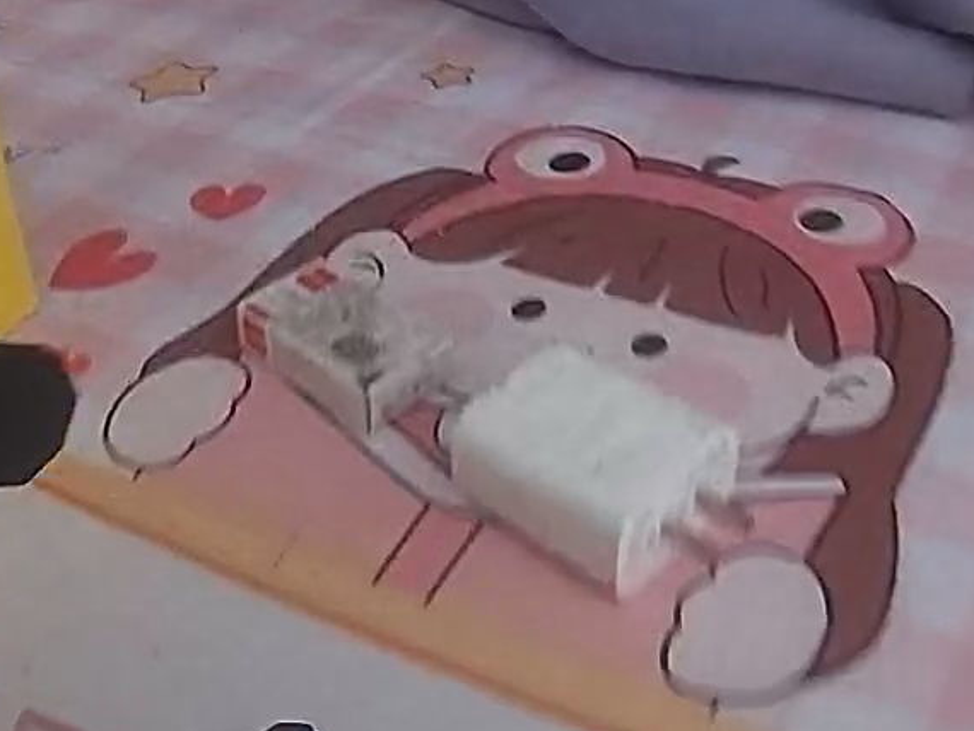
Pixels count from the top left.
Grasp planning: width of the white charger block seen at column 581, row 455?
About 53 mm.

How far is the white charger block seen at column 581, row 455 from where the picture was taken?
The white charger block seen at column 581, row 455 sits about 277 mm away.

